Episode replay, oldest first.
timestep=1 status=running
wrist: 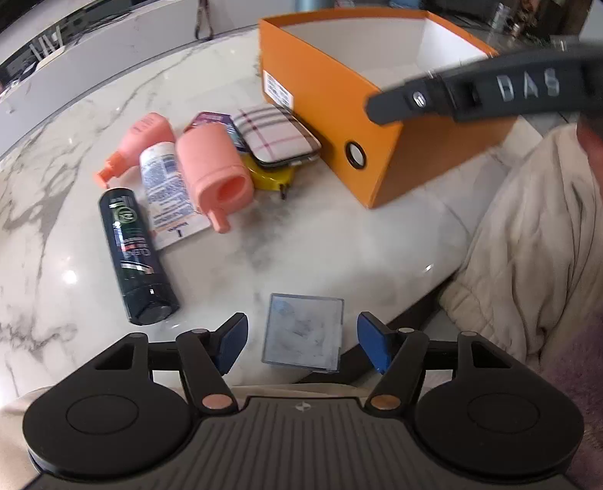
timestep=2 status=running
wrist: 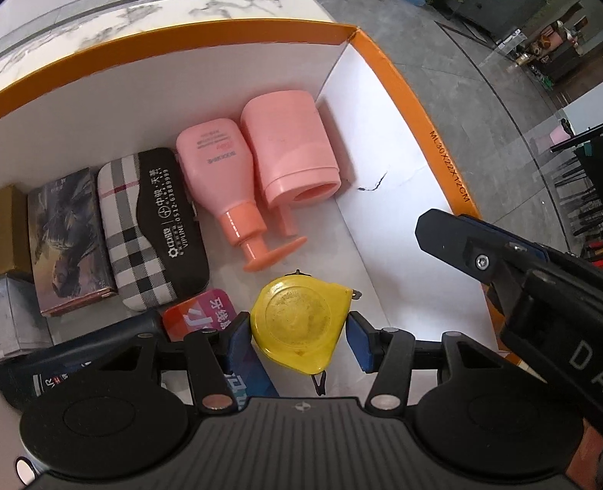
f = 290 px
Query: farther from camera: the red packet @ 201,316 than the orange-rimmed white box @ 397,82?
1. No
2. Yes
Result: 2
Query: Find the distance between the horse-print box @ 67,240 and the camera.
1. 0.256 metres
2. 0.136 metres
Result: 2
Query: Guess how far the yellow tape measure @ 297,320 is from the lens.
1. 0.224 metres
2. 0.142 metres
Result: 2
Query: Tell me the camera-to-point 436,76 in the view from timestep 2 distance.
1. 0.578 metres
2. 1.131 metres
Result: 2
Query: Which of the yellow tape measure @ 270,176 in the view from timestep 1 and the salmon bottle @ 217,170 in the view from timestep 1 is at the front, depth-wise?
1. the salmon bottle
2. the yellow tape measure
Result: 1
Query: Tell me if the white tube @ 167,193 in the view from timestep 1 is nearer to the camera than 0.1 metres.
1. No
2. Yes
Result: 1
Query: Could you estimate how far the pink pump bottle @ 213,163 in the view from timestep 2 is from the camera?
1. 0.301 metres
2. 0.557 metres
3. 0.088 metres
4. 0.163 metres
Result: 4
